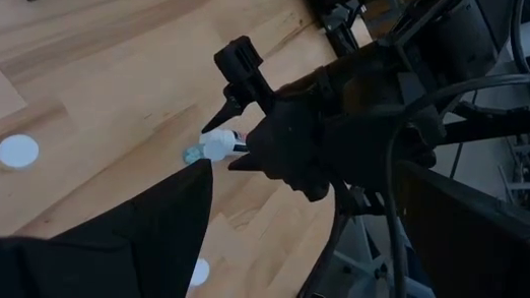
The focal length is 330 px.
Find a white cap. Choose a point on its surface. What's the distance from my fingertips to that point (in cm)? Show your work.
Where the fingertips would meet: at (306, 175), depth ≈ 11.0 cm
White cap: at (17, 152), depth ≈ 25.8 cm
Ahead = object depth − fingertip depth = 25.8 − 11.0 = 14.8 cm
Right of the fingertips ≈ -21.5 cm
Down from the fingertips ≈ 0.8 cm
Distance = √(ahead² + right² + down²) = √(14.8² + (-21.5)² + 0.8²) = 26.1 cm
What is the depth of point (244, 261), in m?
0.459
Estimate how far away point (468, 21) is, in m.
0.242
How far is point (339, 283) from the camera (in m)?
1.857
